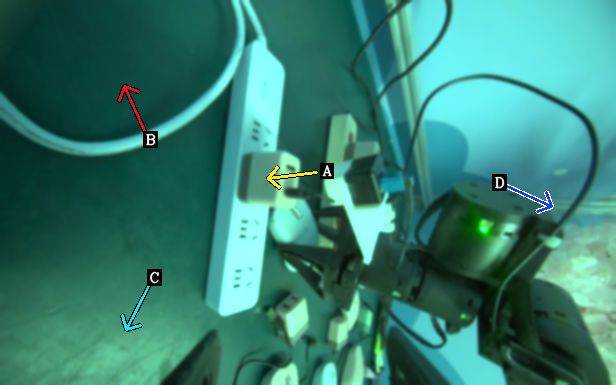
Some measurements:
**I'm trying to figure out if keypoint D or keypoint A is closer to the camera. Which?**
Keypoint A is closest.

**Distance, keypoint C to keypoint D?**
Looks like 1075 millimeters.

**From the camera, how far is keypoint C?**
I'd say 150 millimeters.

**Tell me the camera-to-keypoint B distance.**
Looks like 139 millimeters.

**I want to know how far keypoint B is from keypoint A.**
Best guess: 107 millimeters.

